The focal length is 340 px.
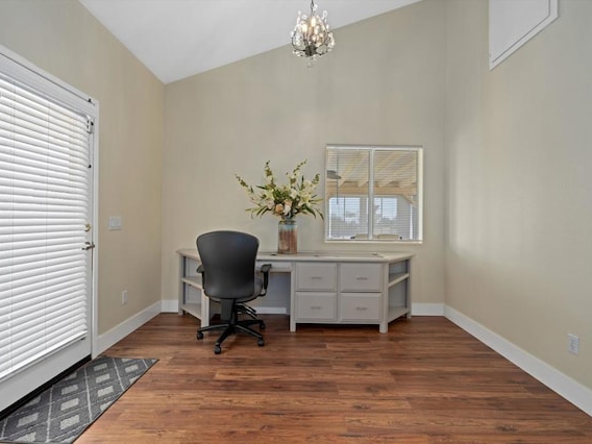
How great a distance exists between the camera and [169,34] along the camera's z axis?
3.25 m

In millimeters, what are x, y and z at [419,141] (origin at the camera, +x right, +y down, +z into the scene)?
(1497, -980, 4149)

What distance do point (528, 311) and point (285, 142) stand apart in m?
2.96

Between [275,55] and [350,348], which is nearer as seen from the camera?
[350,348]

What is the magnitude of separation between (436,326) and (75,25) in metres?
4.25

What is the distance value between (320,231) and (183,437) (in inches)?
107

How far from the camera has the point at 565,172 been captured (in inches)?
89.1

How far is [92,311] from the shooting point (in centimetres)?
274

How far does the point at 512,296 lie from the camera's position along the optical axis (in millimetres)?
2822

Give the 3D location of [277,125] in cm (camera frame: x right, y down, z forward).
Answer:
(-22, -117, 415)

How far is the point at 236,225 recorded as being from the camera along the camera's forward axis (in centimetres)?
415

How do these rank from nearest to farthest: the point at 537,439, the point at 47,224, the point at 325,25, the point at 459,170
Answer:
the point at 537,439
the point at 47,224
the point at 325,25
the point at 459,170

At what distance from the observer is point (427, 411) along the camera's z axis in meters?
2.07

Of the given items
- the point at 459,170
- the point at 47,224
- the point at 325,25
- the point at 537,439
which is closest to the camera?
the point at 537,439

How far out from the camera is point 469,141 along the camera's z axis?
3551 millimetres

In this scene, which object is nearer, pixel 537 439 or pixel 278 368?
pixel 537 439

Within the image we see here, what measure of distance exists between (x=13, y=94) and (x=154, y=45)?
171cm

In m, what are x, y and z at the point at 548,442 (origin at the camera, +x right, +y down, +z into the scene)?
(1.33, 1.16, 1.80)

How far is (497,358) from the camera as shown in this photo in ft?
9.44

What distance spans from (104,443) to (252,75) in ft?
12.5

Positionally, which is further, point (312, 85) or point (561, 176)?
point (312, 85)

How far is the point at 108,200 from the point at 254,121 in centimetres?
194

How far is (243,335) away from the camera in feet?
11.1
